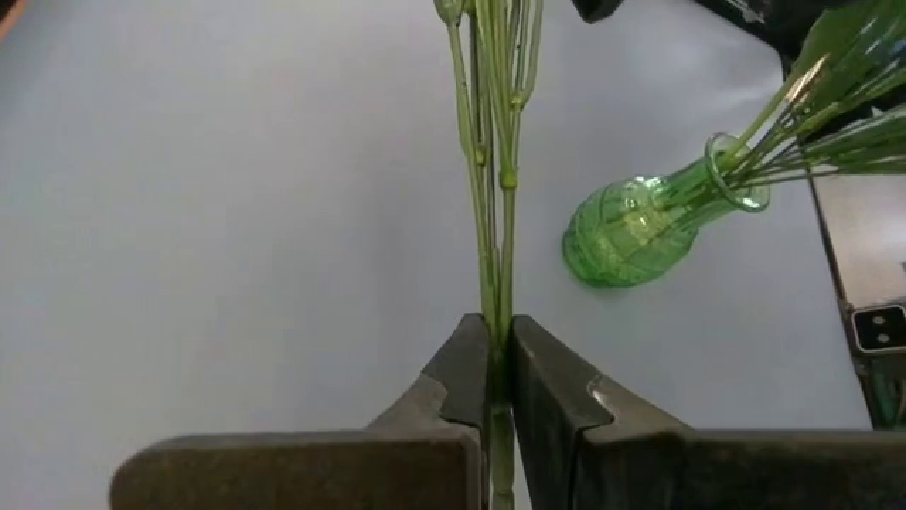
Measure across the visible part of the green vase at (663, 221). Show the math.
Actual size: about 5.9 cm
Opposite edges: (635, 177), (684, 253)
Size in pixels = sqrt((684 - 635)^2 + (253 - 177)^2) = 90 px
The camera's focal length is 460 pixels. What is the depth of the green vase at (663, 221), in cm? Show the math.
Distance from the camera = focal length * actual size / size in pixels = 460 * 5.9 / 90 = 30.2 cm
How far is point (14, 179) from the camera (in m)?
0.222
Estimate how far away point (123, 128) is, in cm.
25.1
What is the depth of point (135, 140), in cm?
25.1
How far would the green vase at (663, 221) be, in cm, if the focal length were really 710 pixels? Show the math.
Distance from the camera = focal length * actual size / size in pixels = 710 * 5.9 / 90 = 46.5 cm
